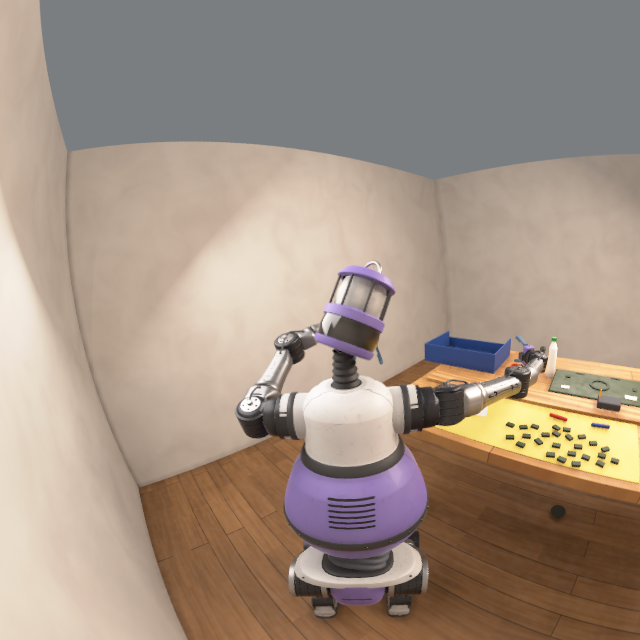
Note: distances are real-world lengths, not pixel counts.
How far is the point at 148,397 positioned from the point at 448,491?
209.4 centimetres

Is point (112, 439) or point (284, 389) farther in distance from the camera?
point (284, 389)

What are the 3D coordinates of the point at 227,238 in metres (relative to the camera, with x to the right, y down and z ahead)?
(-0.689, -0.607, 2.032)

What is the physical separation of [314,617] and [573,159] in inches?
177.46

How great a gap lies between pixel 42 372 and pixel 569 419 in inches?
78.44

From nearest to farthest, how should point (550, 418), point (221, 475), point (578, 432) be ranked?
point (578, 432)
point (550, 418)
point (221, 475)

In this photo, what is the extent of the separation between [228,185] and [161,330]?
1.18m

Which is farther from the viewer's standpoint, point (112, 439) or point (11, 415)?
point (112, 439)

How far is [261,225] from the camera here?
7.186 feet

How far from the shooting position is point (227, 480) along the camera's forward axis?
72.29 inches

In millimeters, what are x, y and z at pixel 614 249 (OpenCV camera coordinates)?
(3287, -787, 1976)

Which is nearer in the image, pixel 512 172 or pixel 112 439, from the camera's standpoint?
pixel 112 439

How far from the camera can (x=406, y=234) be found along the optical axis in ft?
10.92

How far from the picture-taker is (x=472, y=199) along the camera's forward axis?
10.902 feet

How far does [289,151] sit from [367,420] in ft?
7.88

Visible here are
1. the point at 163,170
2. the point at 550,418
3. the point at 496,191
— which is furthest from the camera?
the point at 496,191

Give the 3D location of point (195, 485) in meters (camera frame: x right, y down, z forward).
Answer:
(-0.918, 1.221, 1.768)

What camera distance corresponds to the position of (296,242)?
240.3 cm

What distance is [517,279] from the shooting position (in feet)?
10.17

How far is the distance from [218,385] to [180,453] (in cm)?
63.9

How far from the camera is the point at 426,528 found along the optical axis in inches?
48.51

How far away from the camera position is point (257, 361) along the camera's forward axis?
227.5 centimetres

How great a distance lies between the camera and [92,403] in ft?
4.26
